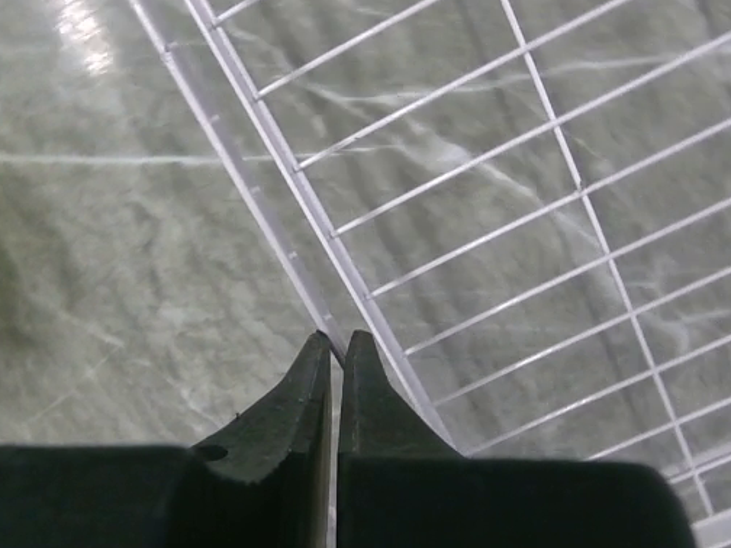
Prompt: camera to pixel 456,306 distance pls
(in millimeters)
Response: About 260 millimeters.

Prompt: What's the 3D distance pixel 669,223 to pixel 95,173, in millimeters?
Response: About 249 millimeters.

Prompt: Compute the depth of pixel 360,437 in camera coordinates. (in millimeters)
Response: About 81 millimeters.

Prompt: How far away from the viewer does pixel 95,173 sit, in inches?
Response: About 9.3 inches.

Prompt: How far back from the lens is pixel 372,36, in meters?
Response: About 0.224 meters.

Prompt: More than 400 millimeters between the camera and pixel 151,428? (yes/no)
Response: No.

